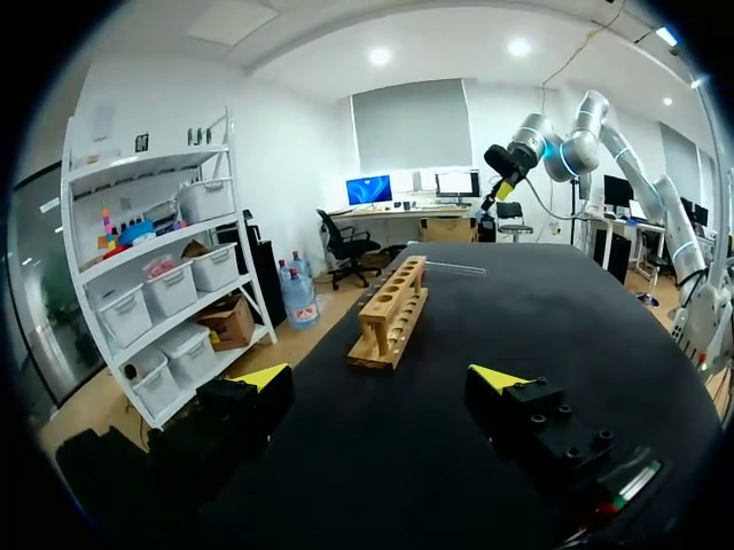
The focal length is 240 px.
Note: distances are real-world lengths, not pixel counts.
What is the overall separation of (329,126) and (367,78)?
2.821 feet

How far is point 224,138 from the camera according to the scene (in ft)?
3.87

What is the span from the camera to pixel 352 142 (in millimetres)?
2915

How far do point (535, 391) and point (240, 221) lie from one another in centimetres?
165.4

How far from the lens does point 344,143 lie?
116.49 inches

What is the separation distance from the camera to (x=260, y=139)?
1.87 meters

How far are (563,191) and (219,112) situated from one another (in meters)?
3.76

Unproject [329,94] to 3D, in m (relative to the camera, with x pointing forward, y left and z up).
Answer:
(2.474, 0.648, 2.471)

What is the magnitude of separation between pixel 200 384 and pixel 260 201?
171.3cm

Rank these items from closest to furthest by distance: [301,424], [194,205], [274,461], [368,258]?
[274,461] → [301,424] → [194,205] → [368,258]

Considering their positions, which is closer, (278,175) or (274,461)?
(274,461)

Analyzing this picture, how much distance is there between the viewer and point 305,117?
2322 millimetres

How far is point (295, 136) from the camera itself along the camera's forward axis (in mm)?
2260

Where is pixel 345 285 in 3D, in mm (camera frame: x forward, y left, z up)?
(2642, 358, -64)

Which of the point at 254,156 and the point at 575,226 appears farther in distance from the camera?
the point at 575,226

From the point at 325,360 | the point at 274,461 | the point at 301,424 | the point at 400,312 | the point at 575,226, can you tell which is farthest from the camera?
the point at 575,226

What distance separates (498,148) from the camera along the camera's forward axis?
470mm

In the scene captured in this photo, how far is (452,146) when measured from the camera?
250.0 cm

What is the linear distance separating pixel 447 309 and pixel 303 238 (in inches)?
98.62

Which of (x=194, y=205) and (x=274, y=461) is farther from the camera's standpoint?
(x=194, y=205)

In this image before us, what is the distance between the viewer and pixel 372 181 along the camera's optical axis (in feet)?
9.62

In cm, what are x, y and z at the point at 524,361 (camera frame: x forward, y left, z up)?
(27.2, -19.9, -11.1)

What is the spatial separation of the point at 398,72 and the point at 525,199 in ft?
7.03
